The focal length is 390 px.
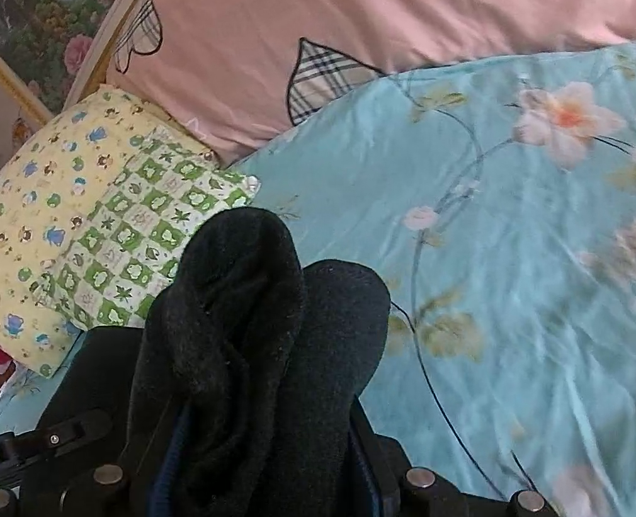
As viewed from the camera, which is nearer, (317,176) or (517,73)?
(517,73)

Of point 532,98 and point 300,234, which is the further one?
point 300,234

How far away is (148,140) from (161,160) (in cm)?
7.4

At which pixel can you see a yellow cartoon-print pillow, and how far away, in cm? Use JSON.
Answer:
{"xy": [40, 215], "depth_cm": 53.4}

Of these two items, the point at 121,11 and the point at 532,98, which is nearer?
the point at 532,98

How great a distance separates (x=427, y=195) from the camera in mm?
331

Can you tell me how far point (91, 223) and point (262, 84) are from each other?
1.114 ft

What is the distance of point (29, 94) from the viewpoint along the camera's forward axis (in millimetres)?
1131

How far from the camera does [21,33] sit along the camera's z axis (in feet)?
2.883

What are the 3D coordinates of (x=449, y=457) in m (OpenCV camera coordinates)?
(0.070, 0.097, 0.168)

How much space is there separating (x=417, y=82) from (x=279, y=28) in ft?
0.621

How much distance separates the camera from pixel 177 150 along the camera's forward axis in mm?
595

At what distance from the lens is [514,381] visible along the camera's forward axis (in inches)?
6.97

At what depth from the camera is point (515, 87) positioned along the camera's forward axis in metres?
0.325

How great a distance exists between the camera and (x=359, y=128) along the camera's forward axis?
1.460 ft

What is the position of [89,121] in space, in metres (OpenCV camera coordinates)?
(-0.412, -0.271, 0.601)

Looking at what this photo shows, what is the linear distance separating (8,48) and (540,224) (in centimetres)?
166.8

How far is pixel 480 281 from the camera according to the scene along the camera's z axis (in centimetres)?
23.9
